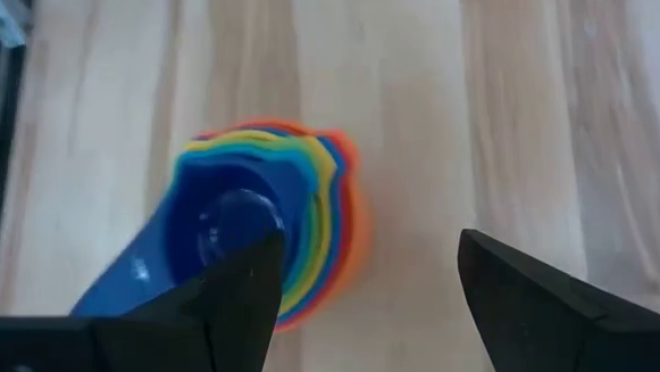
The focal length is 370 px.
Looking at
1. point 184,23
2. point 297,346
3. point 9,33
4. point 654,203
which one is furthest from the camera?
point 9,33

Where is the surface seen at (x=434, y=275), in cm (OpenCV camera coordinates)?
(4.9, 4.2, 17.1)

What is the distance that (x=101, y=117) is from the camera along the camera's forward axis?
259 millimetres

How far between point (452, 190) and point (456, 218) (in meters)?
0.014

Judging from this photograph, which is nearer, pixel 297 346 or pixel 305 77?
pixel 297 346

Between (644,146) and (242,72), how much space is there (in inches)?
8.25

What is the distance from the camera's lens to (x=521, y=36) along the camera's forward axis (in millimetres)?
177

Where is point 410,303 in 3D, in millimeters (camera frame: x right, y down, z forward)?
(38, 55, 173)

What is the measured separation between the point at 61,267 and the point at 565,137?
1.006ft

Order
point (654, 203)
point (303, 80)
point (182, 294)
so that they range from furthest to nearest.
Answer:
1. point (303, 80)
2. point (654, 203)
3. point (182, 294)

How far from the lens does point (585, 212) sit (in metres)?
0.155

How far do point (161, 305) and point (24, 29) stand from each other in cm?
34.5

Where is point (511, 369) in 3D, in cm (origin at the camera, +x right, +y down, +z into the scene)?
(4.0, 4.0, 7.8)

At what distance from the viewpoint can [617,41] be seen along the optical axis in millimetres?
162

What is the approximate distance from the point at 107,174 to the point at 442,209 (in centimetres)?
21.6

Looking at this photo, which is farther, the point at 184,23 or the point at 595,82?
the point at 184,23

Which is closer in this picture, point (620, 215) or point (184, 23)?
point (620, 215)

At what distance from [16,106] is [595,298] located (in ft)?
1.241

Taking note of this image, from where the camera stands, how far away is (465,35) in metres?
0.186

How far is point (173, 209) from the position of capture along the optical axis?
0.146 m

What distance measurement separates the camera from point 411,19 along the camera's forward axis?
0.197 meters

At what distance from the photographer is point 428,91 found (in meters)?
0.187

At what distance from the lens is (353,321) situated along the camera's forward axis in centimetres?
18.0
